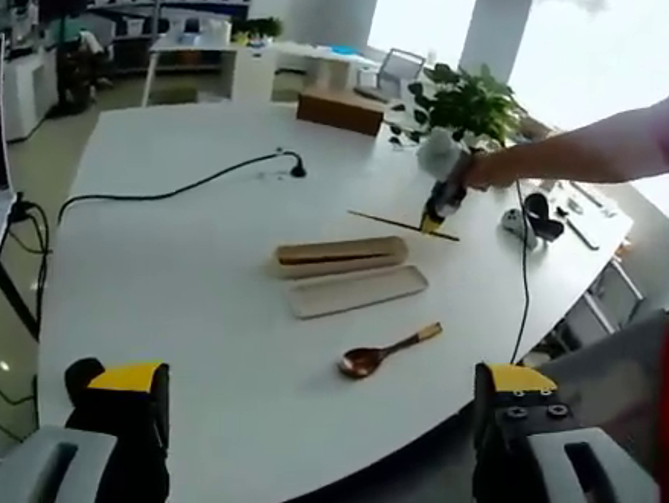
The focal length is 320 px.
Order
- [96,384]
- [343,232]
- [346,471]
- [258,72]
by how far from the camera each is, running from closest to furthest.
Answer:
[96,384]
[346,471]
[343,232]
[258,72]

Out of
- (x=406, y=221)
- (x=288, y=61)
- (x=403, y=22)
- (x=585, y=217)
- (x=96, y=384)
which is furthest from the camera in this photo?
(x=288, y=61)

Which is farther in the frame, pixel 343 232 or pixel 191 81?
pixel 191 81

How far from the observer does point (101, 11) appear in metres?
3.135

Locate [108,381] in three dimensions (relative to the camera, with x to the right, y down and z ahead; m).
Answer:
(-0.075, 0.046, 0.082)

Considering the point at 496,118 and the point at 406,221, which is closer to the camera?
the point at 406,221

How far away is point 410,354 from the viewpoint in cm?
42.5

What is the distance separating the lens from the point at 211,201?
0.597 m

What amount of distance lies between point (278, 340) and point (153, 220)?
1.076 feet

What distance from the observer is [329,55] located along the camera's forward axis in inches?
118.97

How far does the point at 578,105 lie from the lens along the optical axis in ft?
5.916

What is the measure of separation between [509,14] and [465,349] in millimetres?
3007

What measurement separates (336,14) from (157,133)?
16.762ft

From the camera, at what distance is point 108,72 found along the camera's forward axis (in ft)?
11.259

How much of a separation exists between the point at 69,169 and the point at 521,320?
2.918m

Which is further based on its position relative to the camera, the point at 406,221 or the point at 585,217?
the point at 585,217

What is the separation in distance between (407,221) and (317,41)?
5616mm

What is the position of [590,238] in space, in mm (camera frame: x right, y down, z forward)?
(869, -18, 841)

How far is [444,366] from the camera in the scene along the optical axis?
1.361ft

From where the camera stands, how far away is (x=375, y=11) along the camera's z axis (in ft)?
11.831

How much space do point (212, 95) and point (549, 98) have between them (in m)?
3.326

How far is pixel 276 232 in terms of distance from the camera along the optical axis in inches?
22.42

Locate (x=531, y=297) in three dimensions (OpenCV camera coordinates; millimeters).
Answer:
(397, 103, 564)
